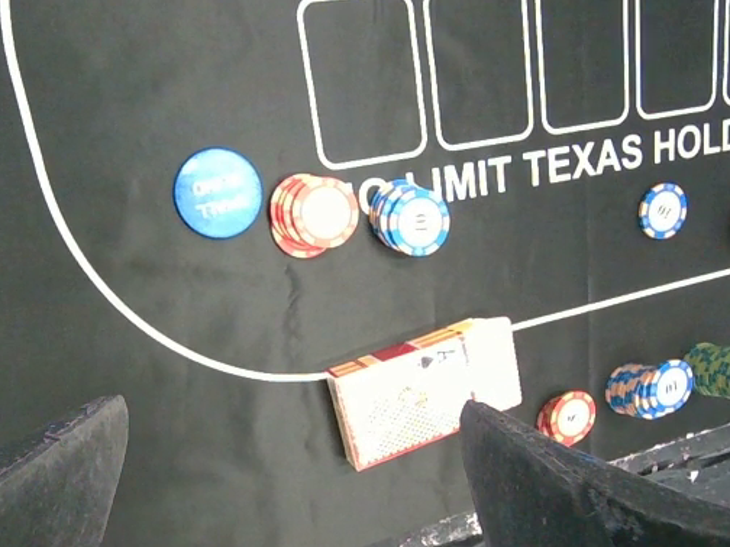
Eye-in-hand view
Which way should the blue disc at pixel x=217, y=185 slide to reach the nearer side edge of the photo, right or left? left
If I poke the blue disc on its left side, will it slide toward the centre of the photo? yes
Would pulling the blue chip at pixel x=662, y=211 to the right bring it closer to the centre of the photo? no
